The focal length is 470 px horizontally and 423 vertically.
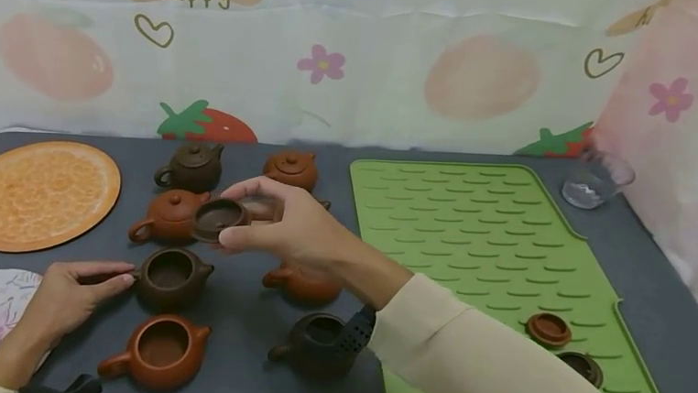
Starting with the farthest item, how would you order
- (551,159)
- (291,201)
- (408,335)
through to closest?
1. (551,159)
2. (291,201)
3. (408,335)

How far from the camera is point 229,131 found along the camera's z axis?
0.738 metres

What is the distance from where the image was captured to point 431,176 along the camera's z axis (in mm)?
776

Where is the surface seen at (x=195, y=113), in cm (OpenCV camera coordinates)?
(-24.0, -14.4, 70.4)

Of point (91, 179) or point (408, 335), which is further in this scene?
point (91, 179)

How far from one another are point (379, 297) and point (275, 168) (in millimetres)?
322

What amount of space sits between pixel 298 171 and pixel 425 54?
25.6 centimetres

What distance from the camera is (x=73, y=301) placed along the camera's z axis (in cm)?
46.2

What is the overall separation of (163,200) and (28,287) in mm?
193

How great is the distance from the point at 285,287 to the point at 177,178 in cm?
23.1

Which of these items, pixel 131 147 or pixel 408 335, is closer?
pixel 408 335

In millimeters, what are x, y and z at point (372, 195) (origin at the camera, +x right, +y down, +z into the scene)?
(33, -2, 724)

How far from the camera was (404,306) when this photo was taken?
37.9 centimetres

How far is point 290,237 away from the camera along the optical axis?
395 mm

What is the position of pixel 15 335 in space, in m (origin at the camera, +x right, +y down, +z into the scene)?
(-0.313, 0.147, 0.421)

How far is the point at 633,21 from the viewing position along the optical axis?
0.620m

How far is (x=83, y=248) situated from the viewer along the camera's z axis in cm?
58.1

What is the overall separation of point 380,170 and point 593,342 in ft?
1.173

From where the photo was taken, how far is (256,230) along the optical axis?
388 mm

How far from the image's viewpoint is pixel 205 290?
568 mm

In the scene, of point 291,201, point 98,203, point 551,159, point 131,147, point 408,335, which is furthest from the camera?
point 551,159

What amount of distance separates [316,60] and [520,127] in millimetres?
353

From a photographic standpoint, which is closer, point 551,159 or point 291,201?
point 291,201
